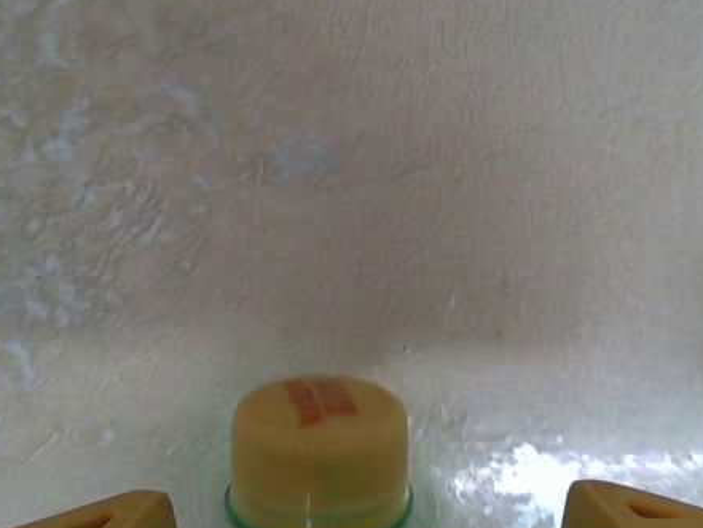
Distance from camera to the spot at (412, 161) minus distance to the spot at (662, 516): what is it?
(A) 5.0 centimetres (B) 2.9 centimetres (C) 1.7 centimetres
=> (A)
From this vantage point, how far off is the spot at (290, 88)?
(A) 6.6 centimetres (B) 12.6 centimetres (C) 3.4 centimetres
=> (B)
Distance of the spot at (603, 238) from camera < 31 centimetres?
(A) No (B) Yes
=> (B)
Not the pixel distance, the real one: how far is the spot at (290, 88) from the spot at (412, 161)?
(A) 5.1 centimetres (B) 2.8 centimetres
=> (B)
